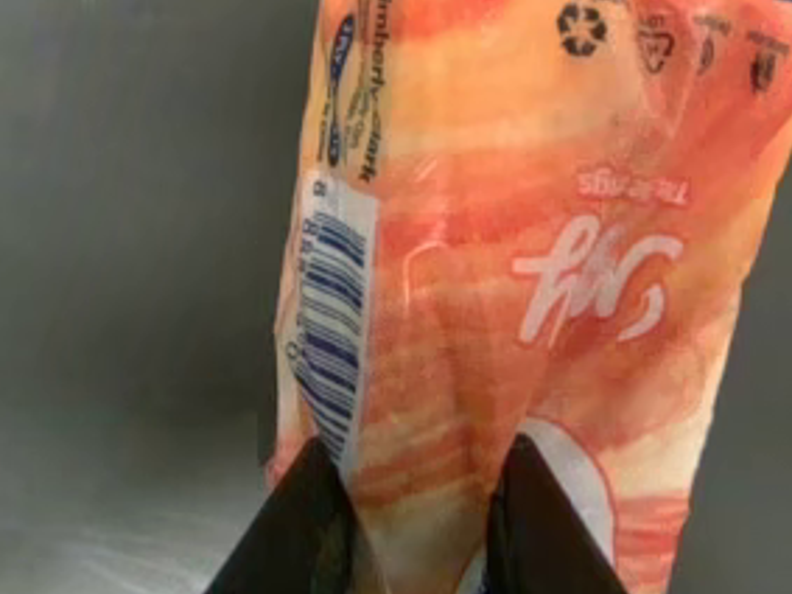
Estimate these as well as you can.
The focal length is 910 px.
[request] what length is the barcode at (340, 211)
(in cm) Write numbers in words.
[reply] Two centimetres
